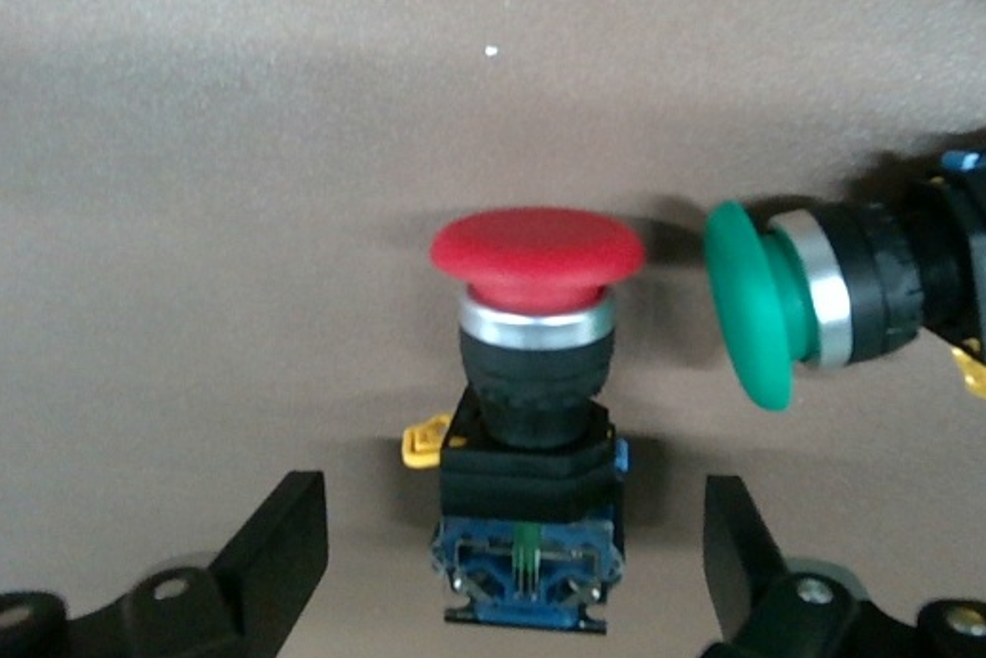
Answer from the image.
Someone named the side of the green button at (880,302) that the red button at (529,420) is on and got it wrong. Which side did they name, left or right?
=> right
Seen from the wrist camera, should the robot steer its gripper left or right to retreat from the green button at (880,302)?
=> left
